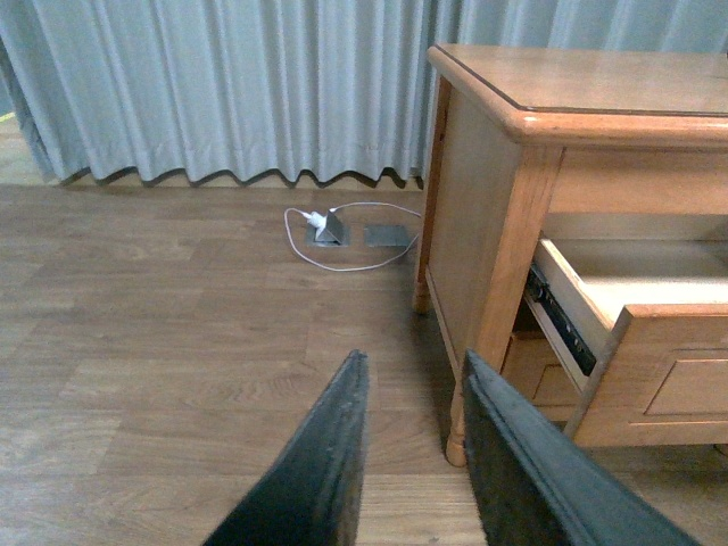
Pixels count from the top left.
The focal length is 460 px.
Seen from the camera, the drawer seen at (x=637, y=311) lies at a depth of 29.5 cm.
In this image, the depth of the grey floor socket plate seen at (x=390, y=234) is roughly 125.8 cm.
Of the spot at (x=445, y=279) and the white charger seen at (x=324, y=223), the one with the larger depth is the white charger seen at (x=324, y=223).
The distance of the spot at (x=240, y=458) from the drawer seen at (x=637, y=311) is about 57.8 cm.
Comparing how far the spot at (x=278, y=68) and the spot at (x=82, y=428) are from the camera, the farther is the spot at (x=278, y=68).
